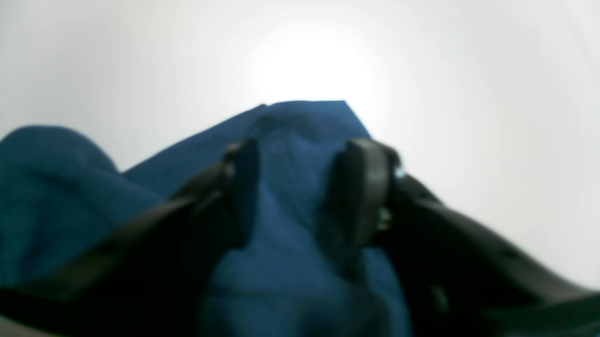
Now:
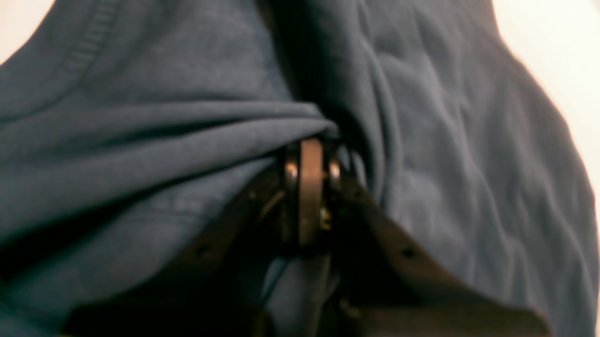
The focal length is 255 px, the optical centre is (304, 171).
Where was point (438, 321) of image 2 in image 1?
on the gripper
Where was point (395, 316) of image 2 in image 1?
on the gripper
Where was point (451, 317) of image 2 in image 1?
on the gripper
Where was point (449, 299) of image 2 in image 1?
on the gripper
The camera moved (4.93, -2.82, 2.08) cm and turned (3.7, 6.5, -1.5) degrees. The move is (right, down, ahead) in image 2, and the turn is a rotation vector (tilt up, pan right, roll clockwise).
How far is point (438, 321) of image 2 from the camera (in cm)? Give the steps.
Same point in image 1: it moves with the camera, so can't triangulate
Depth by eye: about 4.1 cm
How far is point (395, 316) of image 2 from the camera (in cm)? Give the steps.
Same point in image 1: it moves with the camera, so can't triangulate
Depth by eye: about 4.1 cm
